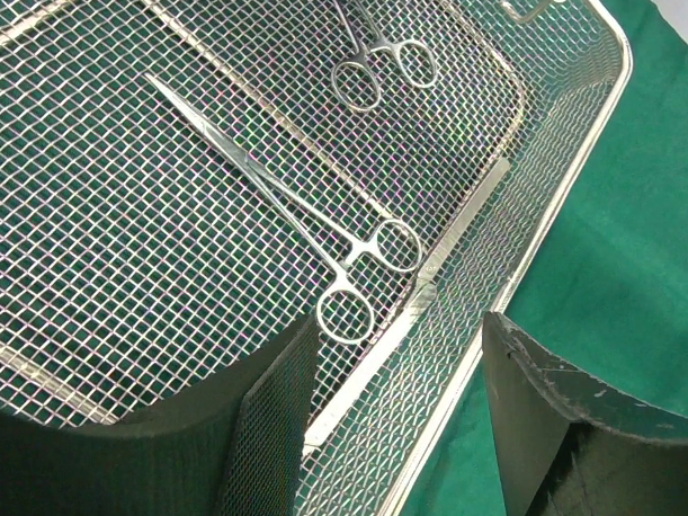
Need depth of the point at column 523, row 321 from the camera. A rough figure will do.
11 in, roughly.
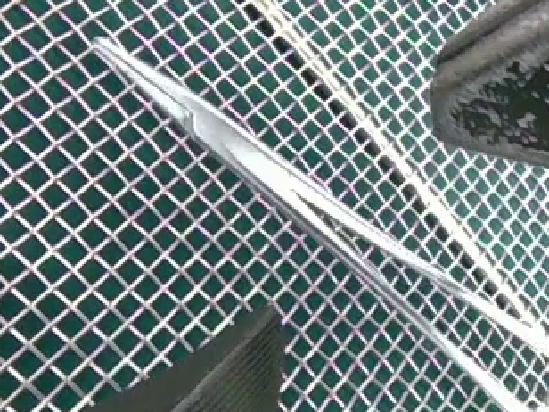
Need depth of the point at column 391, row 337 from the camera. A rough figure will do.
7 in, roughly.
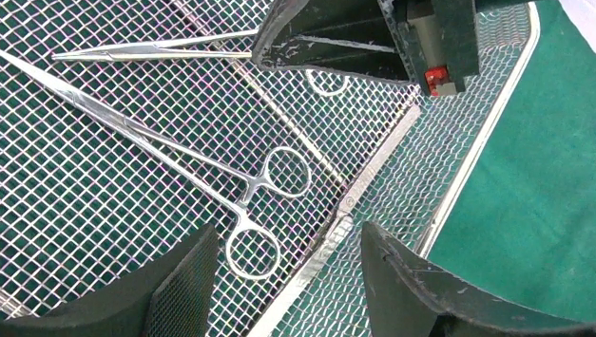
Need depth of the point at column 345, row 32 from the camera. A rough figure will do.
7 in, roughly.
